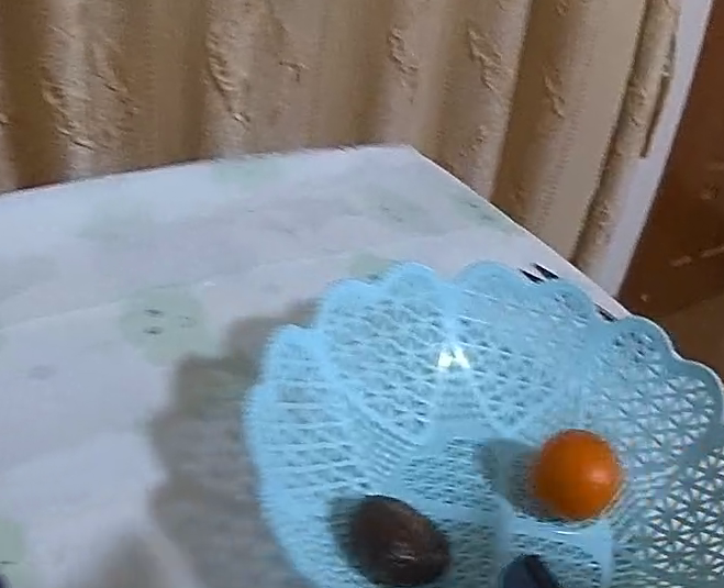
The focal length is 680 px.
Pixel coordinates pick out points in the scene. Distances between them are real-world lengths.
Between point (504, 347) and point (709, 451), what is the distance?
0.111 meters

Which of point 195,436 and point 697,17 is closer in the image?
point 195,436

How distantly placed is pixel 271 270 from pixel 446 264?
0.112 m

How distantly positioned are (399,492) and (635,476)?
0.114 meters

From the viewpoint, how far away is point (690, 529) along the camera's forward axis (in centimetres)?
25.3

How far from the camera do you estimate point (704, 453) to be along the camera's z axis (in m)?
0.272

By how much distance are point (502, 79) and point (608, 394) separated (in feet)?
2.008

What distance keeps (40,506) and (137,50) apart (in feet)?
1.763

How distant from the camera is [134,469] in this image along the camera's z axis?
0.260 m

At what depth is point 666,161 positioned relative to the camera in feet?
4.690

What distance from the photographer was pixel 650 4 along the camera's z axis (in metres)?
0.847

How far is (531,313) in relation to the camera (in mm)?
323

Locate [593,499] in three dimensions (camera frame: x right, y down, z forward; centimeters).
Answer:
(9.7, 8.0, 25.6)

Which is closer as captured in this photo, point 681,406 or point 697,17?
point 681,406

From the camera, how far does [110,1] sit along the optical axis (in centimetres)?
60.6

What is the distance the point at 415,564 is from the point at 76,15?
0.498 m

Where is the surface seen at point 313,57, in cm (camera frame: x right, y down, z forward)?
(-5.0, -28.4, 77.8)

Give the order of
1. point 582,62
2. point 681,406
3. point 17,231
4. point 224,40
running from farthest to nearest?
point 582,62
point 224,40
point 17,231
point 681,406

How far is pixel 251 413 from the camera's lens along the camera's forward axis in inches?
8.53

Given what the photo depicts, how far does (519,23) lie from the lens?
0.787 m

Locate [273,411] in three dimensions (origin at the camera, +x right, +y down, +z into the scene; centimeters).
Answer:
(-3.1, 4.1, 23.4)

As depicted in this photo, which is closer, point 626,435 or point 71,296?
point 626,435

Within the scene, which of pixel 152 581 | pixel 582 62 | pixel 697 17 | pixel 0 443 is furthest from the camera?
pixel 697 17
